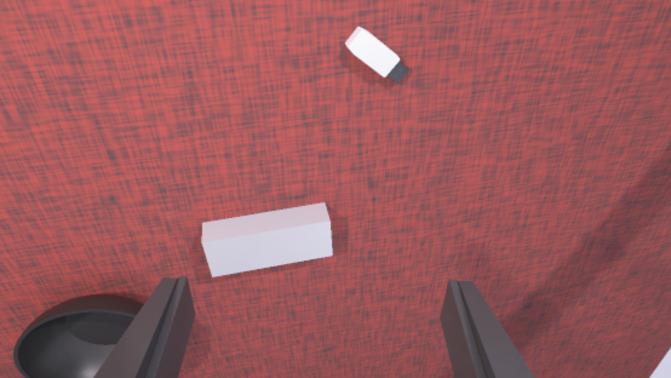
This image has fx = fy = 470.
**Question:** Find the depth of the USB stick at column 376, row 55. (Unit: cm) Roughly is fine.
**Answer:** Around 30 cm.

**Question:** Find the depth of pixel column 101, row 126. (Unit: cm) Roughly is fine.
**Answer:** Around 30 cm.

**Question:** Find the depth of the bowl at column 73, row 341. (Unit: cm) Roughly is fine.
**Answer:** Around 41 cm.

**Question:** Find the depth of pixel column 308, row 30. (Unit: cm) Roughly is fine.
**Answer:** Around 29 cm.

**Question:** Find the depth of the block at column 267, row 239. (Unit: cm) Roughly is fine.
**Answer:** Around 36 cm.

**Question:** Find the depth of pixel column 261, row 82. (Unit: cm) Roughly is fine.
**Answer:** Around 31 cm.

